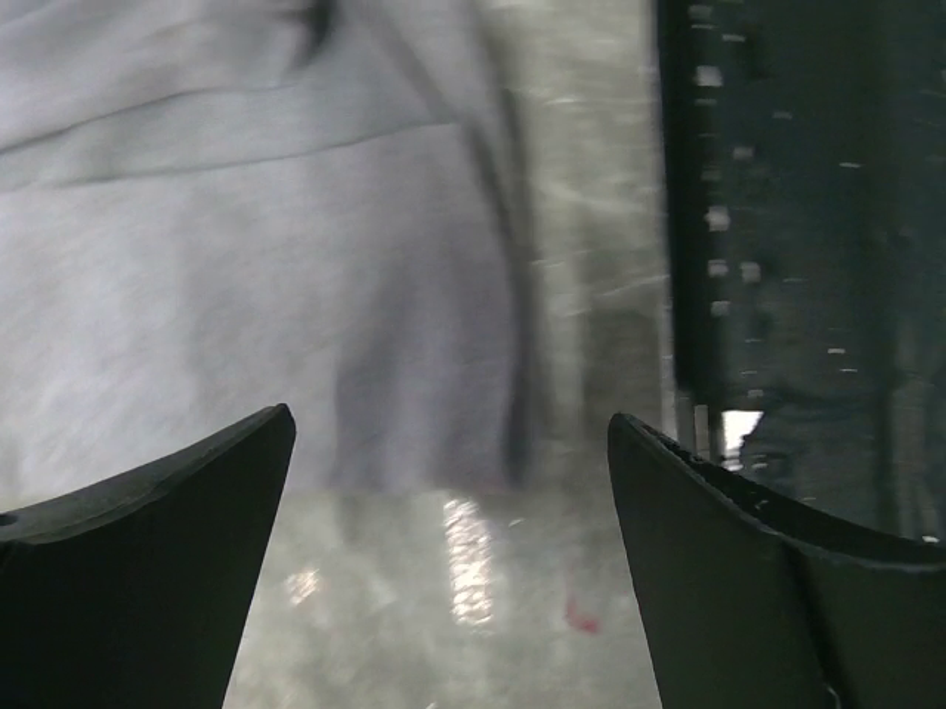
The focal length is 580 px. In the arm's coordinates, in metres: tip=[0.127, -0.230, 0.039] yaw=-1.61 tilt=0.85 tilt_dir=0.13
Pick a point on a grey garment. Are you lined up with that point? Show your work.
Grey garment: at (252, 214)
Where the gripper would land if lowered vertically: (470, 411)
Gap right in the image ≈ -0.071 m
Gap up in the image ≈ 0.060 m
Image right, in the arm's axes = (cos(yaw), sin(yaw)) = (cos(-1.61), sin(-1.61)) = (-0.039, -0.999)
Image up, in the arm's axes = (-sin(yaw), cos(yaw)) = (0.999, -0.039)
Move = gap right * image right + gap up * image up = -0.071 * (-0.039, -0.999) + 0.060 * (0.999, -0.039) = (0.063, 0.069) m
Goal = tip + move = (0.127, -0.230) + (0.063, 0.069) = (0.190, -0.161) m
Length of the move = sqrt(0.063^2 + 0.069^2) = 0.093 m
Lined up (within 0.02 m)? 0.093 >= 0.02, so no
